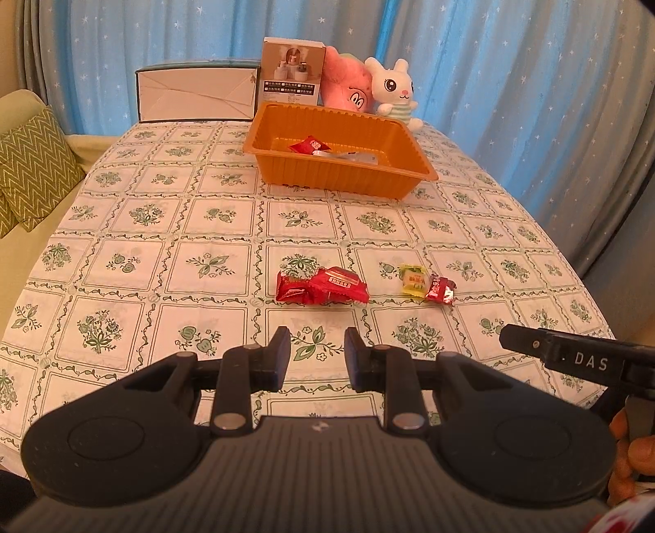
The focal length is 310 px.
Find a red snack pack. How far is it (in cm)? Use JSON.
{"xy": [321, 287], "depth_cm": 25.8}
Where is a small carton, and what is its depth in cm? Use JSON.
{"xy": [293, 70], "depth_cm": 56.3}
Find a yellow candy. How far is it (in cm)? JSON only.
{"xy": [414, 280], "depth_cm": 31.9}
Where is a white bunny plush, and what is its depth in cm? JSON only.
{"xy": [395, 92], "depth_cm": 59.9}
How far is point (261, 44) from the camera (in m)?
0.78
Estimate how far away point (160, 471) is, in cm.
4.1
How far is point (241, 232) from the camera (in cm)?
34.9
